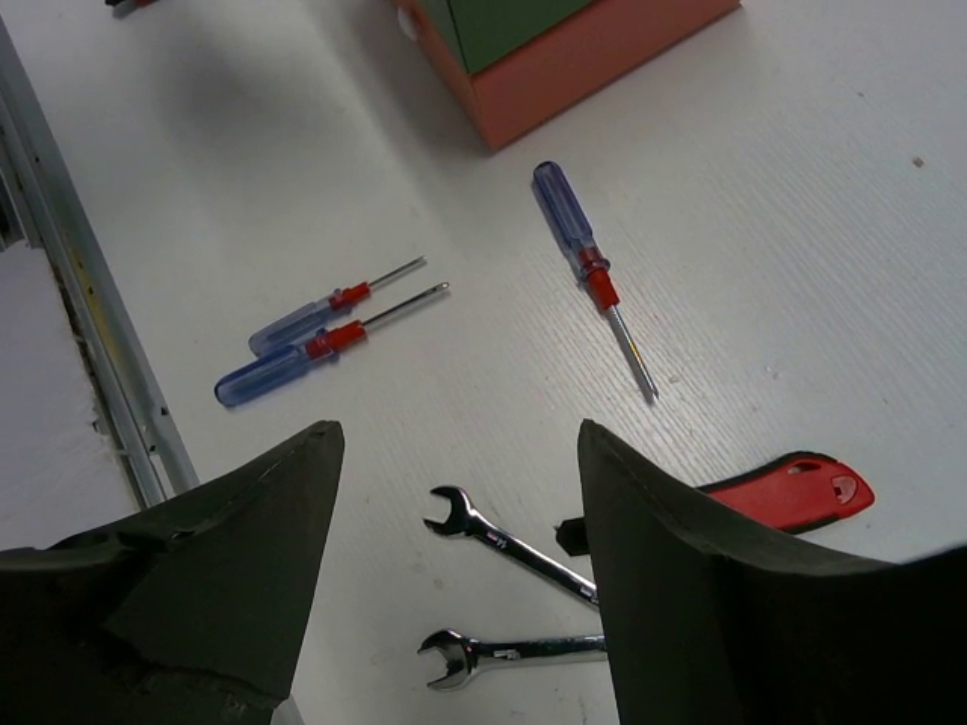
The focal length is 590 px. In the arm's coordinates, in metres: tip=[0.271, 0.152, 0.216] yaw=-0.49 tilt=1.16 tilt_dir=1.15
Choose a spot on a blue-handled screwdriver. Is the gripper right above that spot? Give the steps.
Blue-handled screwdriver: at (568, 222)
Spot straight below the gripper: (523, 490)
Gap right in the picture ≈ 0.030 m
Gap up in the picture ≈ 0.160 m
Picture right, in the arm's axes = (cos(yaw), sin(yaw)) = (cos(-0.49), sin(-0.49)) = (0.882, -0.471)
Picture up, in the arm's axes = (-sin(yaw), cos(yaw)) = (0.471, 0.882)
Move = gap right · picture right + gap up · picture up = 0.030 · (0.882, -0.471) + 0.160 · (0.471, 0.882) = (0.102, 0.127) m
New position = tip + move = (0.271, 0.152) + (0.102, 0.127) = (0.373, 0.279) m
Length of the move = √(0.102² + 0.127²) = 0.163 m
Lined up (within 0.02 m)? 0.163 ≥ 0.02, so no
